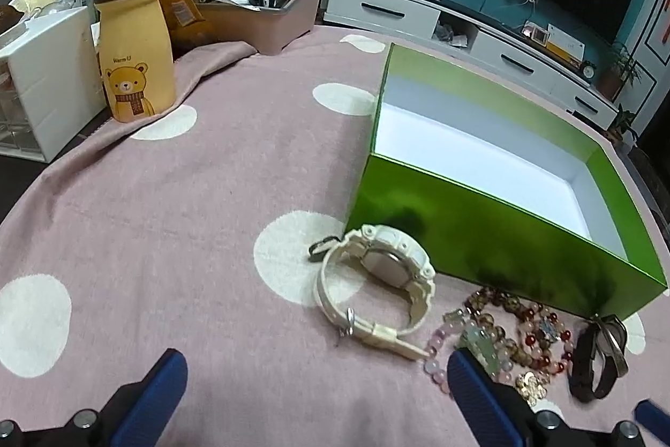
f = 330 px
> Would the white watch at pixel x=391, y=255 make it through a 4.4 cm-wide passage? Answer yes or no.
No
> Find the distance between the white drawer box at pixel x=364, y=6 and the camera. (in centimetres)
135.5 cm
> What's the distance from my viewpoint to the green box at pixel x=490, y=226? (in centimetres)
16.5 cm
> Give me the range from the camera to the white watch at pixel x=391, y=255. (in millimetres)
170 mm
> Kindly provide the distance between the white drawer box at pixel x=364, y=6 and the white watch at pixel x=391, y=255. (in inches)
70.6 in
